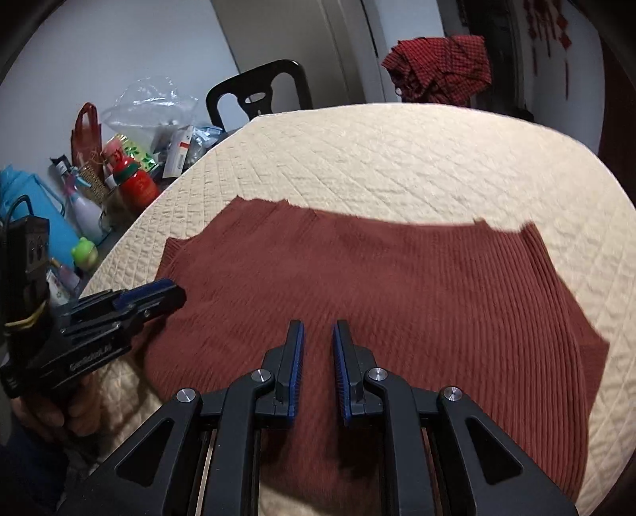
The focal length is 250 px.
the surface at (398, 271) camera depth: 15.0 centimeters
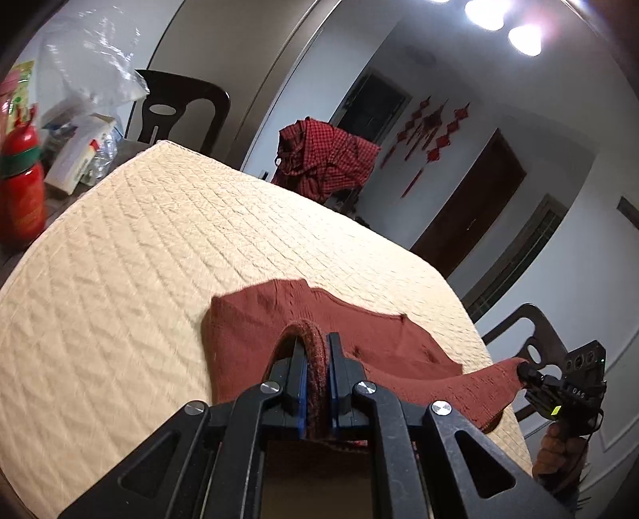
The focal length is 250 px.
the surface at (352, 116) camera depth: 263.3 centimeters
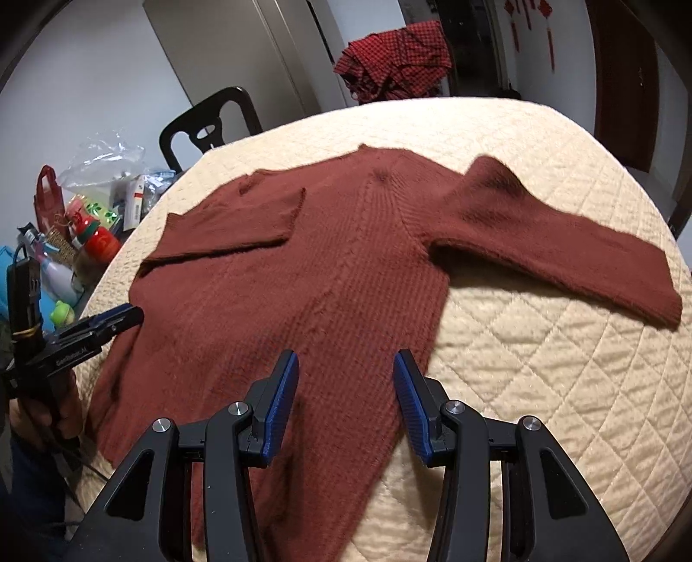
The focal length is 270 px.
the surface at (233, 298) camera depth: 18.5 centimeters
